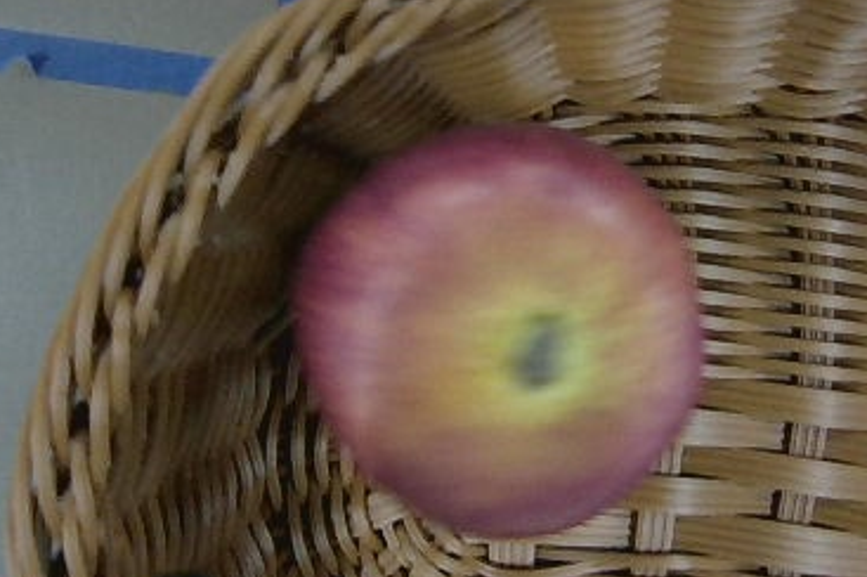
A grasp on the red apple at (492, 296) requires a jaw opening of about 0.07 m.
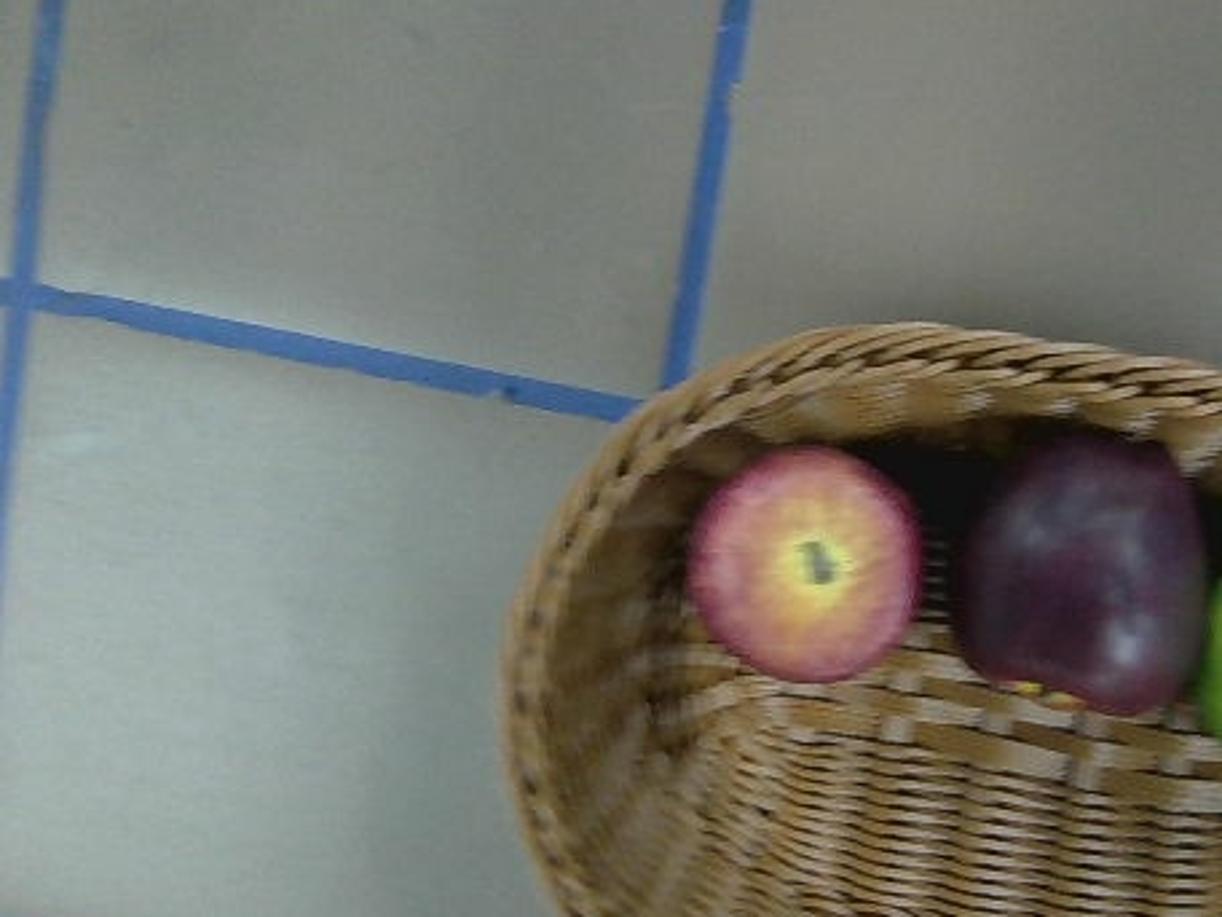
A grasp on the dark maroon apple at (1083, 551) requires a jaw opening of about 0.07 m.
